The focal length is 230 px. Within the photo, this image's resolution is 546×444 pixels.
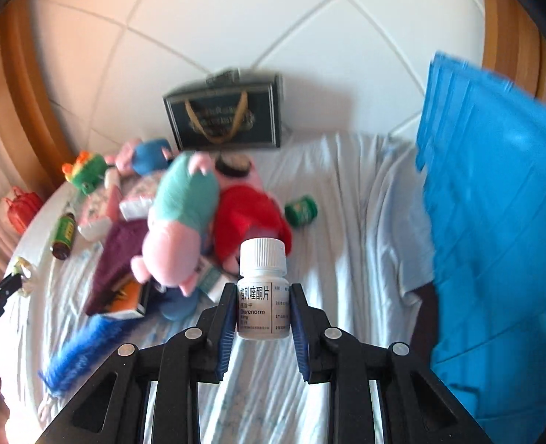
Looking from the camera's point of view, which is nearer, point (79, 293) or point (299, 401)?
point (299, 401)

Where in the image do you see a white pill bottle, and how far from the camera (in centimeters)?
[264,274], 11.3 centimeters

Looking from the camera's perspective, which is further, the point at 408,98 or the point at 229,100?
the point at 408,98

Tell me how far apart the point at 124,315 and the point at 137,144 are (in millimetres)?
463

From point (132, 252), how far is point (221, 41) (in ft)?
1.789

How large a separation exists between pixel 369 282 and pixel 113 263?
37.8 centimetres

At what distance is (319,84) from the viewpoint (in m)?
0.525

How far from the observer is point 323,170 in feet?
1.579

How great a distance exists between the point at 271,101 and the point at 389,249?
38.6cm

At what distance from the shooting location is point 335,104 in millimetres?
562

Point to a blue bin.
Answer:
[496,219]

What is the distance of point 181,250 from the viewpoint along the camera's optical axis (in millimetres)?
238

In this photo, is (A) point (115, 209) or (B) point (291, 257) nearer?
(B) point (291, 257)

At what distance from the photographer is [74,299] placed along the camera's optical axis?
0.284 m

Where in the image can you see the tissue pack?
[23, 268]

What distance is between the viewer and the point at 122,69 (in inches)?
18.23

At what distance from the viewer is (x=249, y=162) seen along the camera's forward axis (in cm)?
35.5

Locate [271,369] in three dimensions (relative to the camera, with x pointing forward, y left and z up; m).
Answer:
(0.230, 0.001, -0.176)

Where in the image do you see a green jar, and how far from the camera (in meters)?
(301, 210), 0.362 meters

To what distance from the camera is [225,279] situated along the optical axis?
0.272 metres

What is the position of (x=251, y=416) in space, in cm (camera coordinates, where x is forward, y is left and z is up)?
(18.8, 2.2, -22.2)
